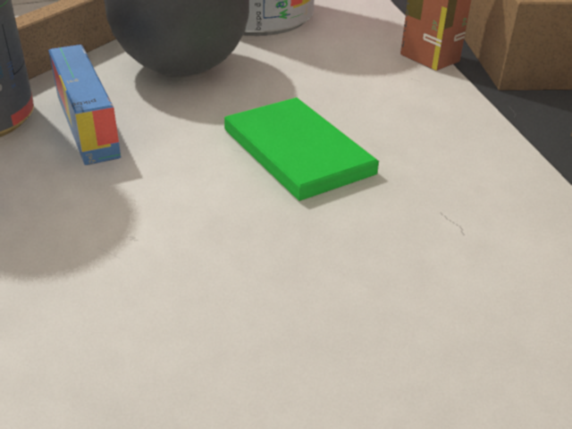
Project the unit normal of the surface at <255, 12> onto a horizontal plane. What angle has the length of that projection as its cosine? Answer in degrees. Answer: Approximately 0°
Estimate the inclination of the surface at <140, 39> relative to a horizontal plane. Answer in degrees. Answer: Approximately 78°
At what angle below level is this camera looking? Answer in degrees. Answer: Approximately 37°
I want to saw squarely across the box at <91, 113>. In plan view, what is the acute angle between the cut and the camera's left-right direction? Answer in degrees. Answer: Approximately 25°
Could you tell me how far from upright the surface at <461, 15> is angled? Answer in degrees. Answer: Approximately 0°
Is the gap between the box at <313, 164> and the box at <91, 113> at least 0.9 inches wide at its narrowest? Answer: Yes
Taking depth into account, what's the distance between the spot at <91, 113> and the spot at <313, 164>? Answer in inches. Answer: Approximately 3.6 inches
